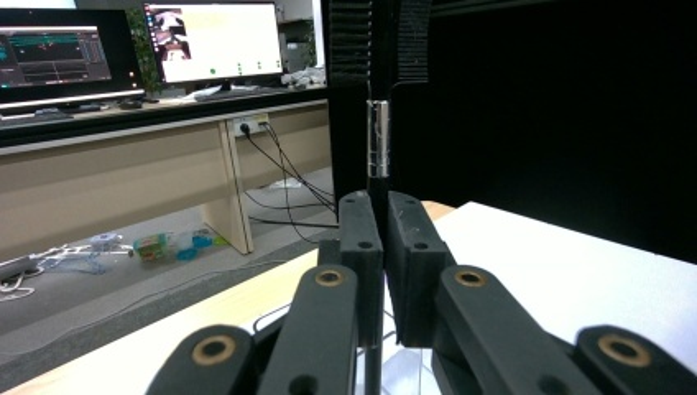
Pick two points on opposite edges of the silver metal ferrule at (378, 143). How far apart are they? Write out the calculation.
Actual span: about 2.2 cm
Opposite edges: (378, 101), (378, 176)
Span in the image = 176 - 101 = 75 px
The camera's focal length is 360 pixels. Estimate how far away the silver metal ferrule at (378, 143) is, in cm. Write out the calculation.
Depth = focal length * actual span / span in the image = 360 * 2.2 / 75 = 10.6 cm
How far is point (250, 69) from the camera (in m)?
1.825
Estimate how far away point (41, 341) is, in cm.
132.2
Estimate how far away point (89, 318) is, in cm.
142.3
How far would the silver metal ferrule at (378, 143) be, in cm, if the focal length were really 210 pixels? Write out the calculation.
Depth = focal length * actual span / span in the image = 210 * 2.2 / 75 = 6.2 cm
